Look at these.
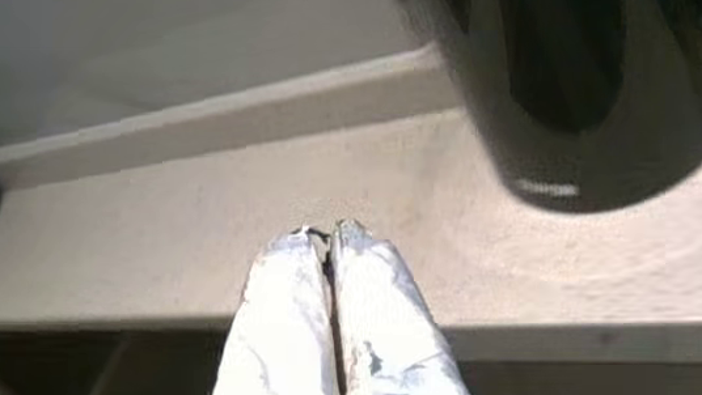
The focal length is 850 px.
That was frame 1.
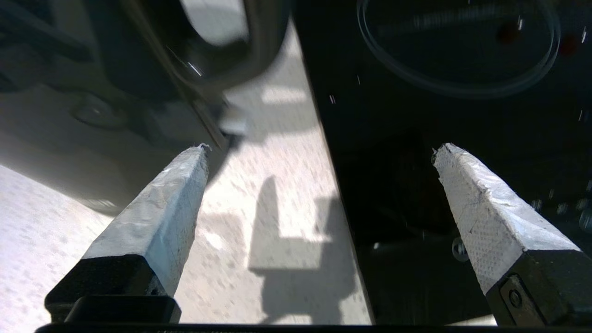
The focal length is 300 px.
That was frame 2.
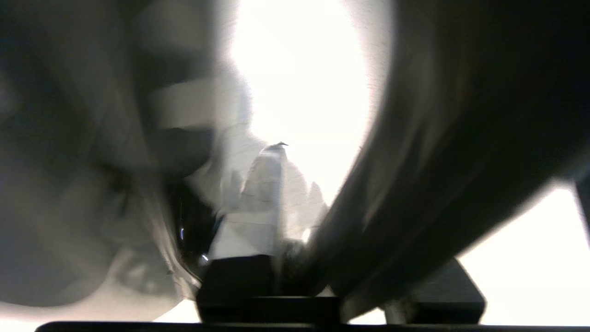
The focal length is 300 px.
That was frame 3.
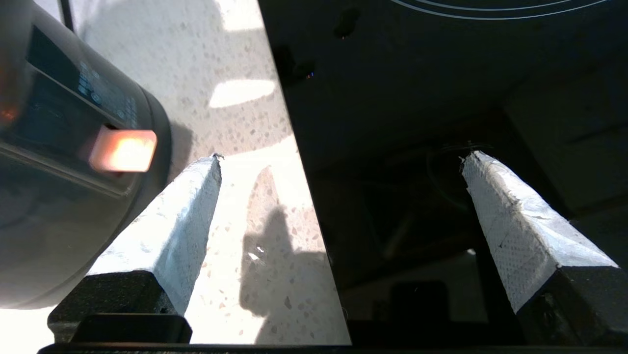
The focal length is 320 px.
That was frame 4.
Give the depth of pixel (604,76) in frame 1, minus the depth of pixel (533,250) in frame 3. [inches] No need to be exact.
6 in.
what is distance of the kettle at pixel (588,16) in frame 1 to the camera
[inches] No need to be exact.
Roughly 15 in.
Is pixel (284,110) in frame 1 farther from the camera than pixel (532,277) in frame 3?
Yes.
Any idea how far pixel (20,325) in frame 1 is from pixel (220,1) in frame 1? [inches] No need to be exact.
Roughly 13 in.
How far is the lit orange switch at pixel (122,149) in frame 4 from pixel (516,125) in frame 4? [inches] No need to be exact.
Roughly 7 in.
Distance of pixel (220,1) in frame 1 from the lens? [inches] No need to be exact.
Roughly 24 in.
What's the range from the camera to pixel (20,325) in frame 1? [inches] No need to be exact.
Roughly 28 in.
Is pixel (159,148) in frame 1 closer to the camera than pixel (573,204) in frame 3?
No.
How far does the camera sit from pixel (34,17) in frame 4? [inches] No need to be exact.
Roughly 5 in.
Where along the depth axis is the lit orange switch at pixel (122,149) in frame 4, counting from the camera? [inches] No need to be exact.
Roughly 5 in.
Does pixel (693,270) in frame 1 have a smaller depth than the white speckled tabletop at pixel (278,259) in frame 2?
No.
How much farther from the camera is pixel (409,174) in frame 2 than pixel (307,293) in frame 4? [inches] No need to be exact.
4 in.
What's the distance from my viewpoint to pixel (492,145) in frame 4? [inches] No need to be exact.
Roughly 5 in.
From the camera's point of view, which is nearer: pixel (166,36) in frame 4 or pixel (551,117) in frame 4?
Pixel (551,117) in frame 4.
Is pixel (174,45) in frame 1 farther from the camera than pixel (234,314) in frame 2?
Yes.
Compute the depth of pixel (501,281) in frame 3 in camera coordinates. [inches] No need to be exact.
Roughly 10 in.
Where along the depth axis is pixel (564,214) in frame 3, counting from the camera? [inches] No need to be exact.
Roughly 11 in.
